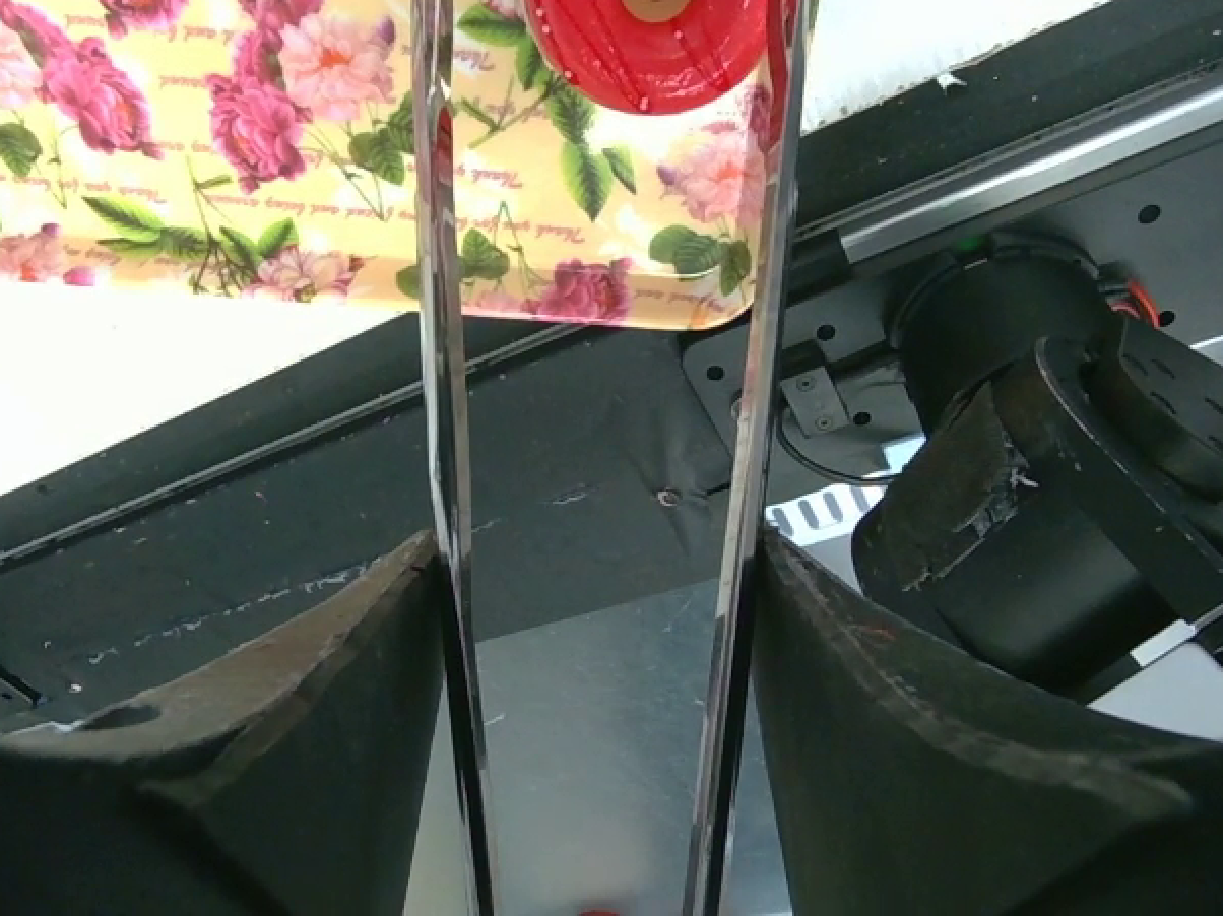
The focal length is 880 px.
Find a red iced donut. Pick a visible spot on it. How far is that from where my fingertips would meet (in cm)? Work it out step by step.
Where the fingertips would meet: at (597, 541), depth ≈ 14.9 cm
Red iced donut: at (642, 13), depth ≈ 20.9 cm
Ahead = object depth − fingertip depth = 20.9 − 14.9 = 6.0 cm
Right of the fingertips ≈ 1.0 cm
Down from the fingertips ≈ -11.9 cm
Straight-line distance = √(ahead² + right² + down²) = √(6.0² + 1.0² + (-11.9)²) = 13.4 cm
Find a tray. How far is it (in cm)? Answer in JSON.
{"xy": [98, 112], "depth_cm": 26.4}
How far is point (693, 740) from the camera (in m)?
0.469
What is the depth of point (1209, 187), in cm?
25.4
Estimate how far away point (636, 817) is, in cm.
52.3
